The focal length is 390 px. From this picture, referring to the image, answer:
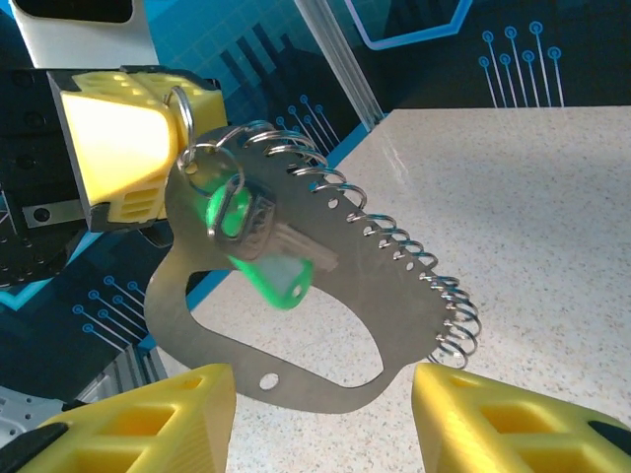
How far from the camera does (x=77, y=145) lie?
0.115 metres

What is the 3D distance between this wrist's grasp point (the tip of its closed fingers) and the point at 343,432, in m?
0.355

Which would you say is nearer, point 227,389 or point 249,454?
point 227,389

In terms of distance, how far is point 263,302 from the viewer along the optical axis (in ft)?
2.082

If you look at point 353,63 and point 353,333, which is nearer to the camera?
point 353,333

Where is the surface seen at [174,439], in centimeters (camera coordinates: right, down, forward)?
(-2.3, 3.2, 6.1)

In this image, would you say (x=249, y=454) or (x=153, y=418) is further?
(x=249, y=454)

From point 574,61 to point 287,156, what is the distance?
1.901 ft

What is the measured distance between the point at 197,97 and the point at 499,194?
1.595 feet

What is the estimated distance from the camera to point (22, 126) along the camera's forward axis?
14.8cm

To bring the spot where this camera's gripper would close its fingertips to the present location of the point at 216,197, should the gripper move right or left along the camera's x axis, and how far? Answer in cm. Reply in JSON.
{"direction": "left", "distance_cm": 3.0}

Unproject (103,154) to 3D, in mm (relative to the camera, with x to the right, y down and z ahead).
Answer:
(-63, -25, 113)

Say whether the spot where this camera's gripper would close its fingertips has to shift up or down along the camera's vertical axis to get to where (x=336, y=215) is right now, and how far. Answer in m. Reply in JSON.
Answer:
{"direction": "up", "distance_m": 0.042}

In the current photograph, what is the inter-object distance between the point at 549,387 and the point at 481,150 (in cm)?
38.7

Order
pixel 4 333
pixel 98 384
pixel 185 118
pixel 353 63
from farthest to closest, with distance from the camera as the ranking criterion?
pixel 353 63 → pixel 98 384 → pixel 4 333 → pixel 185 118

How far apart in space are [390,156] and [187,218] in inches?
26.10

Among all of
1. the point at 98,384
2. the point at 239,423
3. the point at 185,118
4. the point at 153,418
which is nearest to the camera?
the point at 153,418

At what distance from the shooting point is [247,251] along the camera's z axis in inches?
4.56

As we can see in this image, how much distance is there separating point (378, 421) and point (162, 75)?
37.0cm

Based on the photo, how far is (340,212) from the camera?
0.120 m

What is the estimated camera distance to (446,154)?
0.645 meters

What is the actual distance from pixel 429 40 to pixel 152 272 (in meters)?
0.666

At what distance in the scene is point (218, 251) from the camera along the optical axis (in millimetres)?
117

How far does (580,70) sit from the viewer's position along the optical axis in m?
0.517

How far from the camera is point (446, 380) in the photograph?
0.258ft

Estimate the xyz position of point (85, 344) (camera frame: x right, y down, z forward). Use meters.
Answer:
(-0.439, 0.197, 0.724)

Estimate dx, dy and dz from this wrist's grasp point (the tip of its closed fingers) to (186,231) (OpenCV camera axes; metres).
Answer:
(-0.041, -0.037, 0.023)
